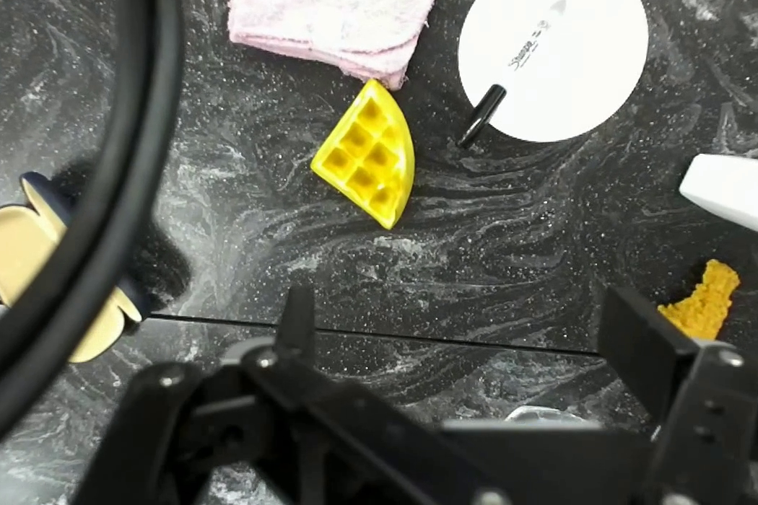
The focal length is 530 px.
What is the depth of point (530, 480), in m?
0.082
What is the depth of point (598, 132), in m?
0.399
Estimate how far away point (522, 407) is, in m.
0.463
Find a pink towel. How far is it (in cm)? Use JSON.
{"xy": [347, 26], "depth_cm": 38.2}
